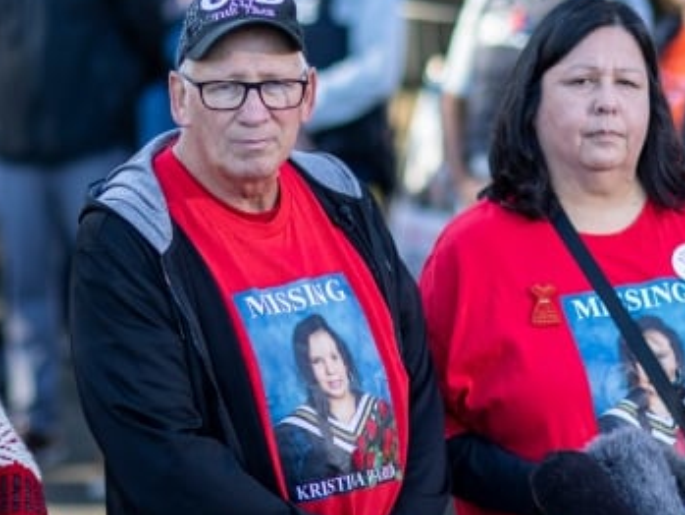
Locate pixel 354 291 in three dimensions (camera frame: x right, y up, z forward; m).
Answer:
(0.02, -0.06, 7.42)

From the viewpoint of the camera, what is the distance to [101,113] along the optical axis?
16.3m

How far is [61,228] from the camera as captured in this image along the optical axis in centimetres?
1648

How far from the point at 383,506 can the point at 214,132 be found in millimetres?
765

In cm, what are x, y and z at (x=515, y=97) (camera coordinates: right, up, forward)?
(35, 32, 810)

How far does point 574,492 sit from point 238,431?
0.95 m

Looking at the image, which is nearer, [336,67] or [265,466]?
[265,466]

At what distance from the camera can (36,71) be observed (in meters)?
16.2

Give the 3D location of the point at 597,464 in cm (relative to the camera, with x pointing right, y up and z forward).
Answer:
(41, -33, 641)

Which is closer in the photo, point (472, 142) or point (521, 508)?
point (521, 508)

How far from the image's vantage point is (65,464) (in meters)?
16.1

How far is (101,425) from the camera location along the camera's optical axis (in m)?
7.18

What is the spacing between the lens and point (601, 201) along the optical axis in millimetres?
8003

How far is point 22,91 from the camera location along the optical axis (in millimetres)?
16228

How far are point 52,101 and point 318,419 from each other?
29.8ft

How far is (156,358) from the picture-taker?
706 centimetres

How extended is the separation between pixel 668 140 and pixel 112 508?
1470mm

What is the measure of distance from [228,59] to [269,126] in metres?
0.14

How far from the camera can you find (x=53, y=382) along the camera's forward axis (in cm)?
1647

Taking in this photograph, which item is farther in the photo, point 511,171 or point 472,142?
point 472,142

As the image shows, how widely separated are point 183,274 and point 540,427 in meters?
0.90
